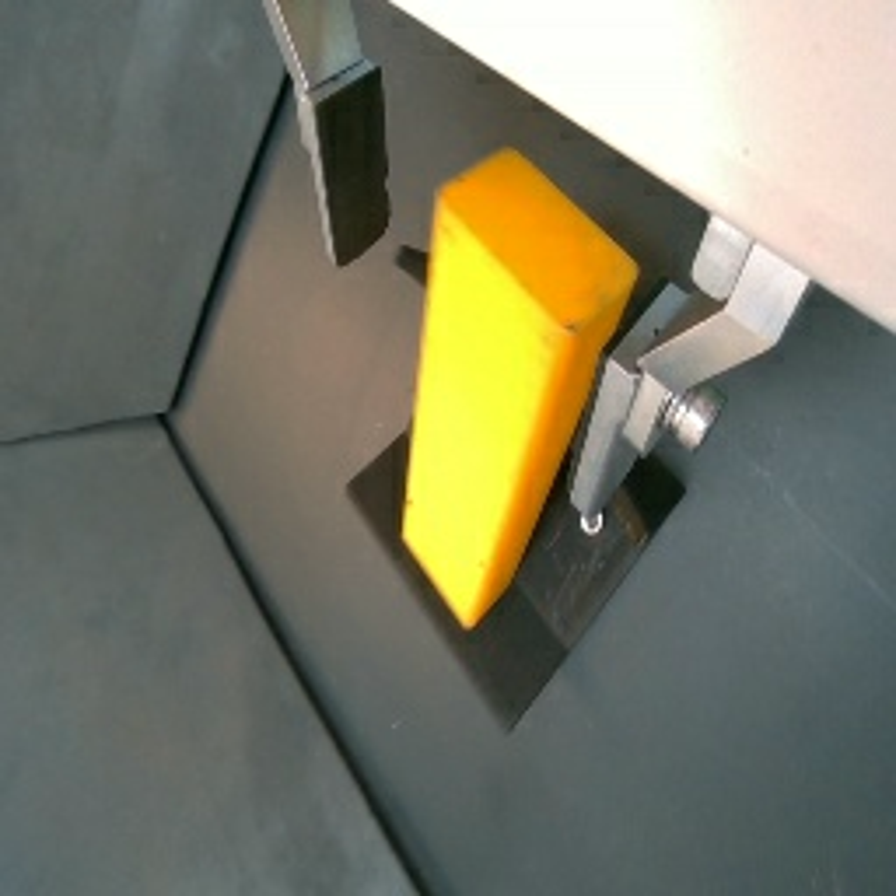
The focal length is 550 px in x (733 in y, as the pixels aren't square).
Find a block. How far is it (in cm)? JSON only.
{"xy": [509, 369], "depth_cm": 15.2}
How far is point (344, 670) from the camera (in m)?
0.341
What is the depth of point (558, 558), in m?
0.255
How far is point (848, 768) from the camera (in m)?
0.206
